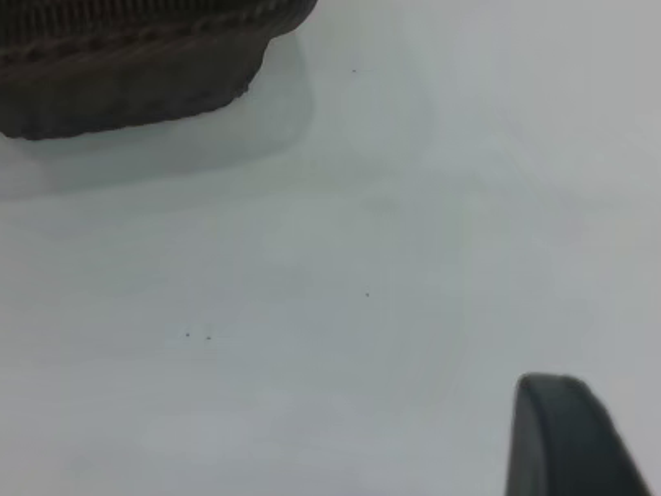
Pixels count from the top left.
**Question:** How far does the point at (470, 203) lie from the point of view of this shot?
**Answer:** It's roughly 51.4 centimeters from the lens.

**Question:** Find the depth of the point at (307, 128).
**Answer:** Somewhere near 52.4 centimeters.

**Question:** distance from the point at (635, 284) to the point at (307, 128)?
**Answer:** Approximately 18.2 centimeters.

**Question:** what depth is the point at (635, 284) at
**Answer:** Estimated at 50.4 centimeters.

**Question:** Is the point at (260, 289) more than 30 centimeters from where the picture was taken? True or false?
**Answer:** true

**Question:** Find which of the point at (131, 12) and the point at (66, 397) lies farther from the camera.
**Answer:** That would be the point at (131, 12).

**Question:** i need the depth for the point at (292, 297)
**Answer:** 47.7 centimeters or so.

